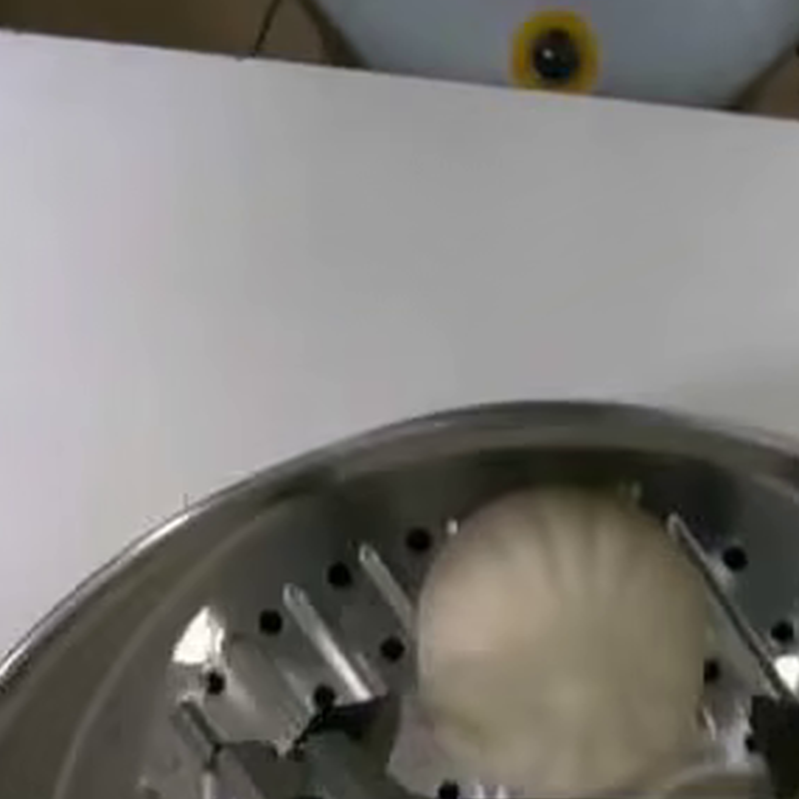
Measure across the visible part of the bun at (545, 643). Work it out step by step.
Physical size ≈ 7.7 cm
Opposite edges: (416, 643), (710, 643)
Size in pixels = 710 − 416 = 294 px
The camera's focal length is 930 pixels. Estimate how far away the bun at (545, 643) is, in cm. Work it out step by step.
Depth = focal length × physical size ÷ size in pixels = 930 × 7.7 ÷ 294 = 24.4 cm
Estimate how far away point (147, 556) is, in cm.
18.1
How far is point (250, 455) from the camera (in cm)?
39.2
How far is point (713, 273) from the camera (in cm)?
39.9
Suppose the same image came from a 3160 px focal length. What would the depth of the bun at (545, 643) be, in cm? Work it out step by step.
Depth = focal length × physical size ÷ size in pixels = 3160 × 7.7 ÷ 294 = 82.8 cm
